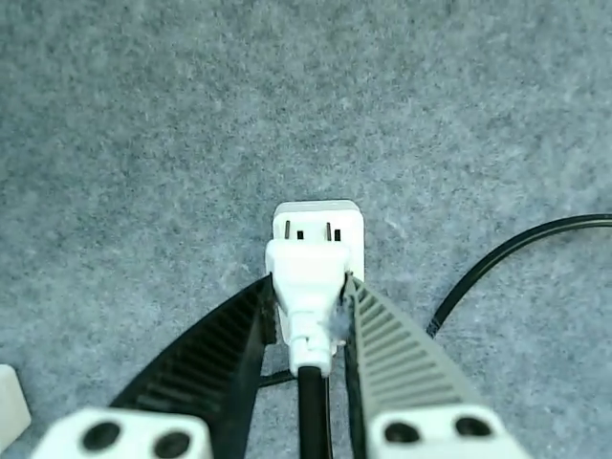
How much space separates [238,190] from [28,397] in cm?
12.4

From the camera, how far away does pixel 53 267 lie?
0.165 meters

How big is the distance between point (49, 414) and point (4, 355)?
31mm

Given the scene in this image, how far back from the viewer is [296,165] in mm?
155

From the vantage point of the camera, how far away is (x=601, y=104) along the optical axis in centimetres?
14.8

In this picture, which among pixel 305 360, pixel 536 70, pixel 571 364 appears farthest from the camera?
pixel 571 364

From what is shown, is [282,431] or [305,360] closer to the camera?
[305,360]

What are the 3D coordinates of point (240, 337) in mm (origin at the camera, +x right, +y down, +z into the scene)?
(-15, 25, 102)

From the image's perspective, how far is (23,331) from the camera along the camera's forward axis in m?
0.171

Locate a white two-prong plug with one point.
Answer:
(304, 267)

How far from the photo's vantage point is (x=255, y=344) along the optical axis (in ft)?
0.357

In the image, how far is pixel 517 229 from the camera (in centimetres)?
15.8

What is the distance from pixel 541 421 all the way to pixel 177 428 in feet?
0.536

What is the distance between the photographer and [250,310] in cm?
11.3

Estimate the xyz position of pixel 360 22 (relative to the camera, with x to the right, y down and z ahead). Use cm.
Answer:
(1.8, -6.9, 14.4)

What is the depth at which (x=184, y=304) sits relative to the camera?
16.7 centimetres

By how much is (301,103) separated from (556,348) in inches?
5.31

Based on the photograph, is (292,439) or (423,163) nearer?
(423,163)

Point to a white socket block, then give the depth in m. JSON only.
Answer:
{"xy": [317, 223], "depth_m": 0.141}
